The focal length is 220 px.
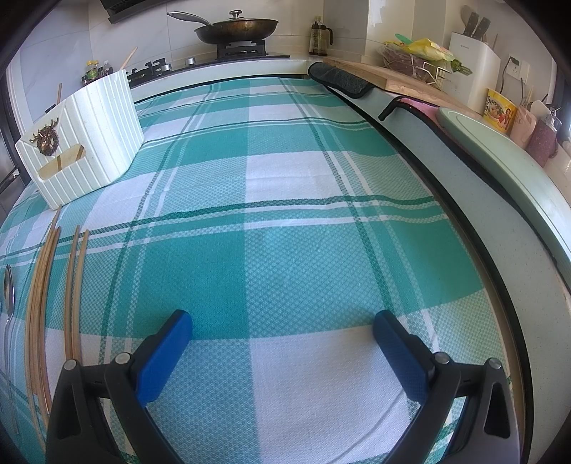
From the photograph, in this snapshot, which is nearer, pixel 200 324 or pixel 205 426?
pixel 205 426

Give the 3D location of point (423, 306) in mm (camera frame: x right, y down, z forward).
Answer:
(87, 37, 111)

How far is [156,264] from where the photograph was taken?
0.433 ft

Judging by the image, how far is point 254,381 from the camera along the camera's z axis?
0.302 ft

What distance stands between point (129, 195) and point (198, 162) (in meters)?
0.080

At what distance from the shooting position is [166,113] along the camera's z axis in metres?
0.334

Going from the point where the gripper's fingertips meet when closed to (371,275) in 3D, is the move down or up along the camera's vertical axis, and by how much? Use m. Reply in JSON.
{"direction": "up", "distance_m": 0.019}

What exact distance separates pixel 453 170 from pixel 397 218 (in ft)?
0.244

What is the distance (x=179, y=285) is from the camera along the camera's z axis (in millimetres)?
123

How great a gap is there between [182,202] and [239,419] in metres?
0.162

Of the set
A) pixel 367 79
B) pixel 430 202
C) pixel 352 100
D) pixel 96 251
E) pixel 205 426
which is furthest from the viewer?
pixel 352 100

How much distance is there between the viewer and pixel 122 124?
0.183 meters

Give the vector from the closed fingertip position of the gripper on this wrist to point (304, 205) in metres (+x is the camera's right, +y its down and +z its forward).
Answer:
(0.016, -0.068, 0.033)

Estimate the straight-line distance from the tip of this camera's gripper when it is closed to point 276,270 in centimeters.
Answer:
2.3

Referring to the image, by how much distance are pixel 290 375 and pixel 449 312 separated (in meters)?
0.108

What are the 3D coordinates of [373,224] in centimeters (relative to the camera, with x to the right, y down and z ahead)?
(6.7, -1.7, 15.0)

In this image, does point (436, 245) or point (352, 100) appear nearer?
point (436, 245)

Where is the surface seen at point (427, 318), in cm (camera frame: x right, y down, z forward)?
(8.8, 4.3, 10.7)

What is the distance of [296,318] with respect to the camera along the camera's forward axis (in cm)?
11.2

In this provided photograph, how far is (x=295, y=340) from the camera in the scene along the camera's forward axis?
0.105 meters

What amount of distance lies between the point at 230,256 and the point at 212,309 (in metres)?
0.036

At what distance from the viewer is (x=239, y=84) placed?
0.424m

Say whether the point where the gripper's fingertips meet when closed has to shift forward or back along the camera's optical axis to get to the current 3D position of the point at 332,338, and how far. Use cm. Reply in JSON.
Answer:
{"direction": "back", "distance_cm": 2.5}

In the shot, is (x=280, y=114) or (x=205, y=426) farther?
(x=280, y=114)

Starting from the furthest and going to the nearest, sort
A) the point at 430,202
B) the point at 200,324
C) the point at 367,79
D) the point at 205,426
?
the point at 367,79, the point at 430,202, the point at 200,324, the point at 205,426

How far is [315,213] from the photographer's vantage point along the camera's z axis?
0.156 metres

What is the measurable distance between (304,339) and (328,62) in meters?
0.530
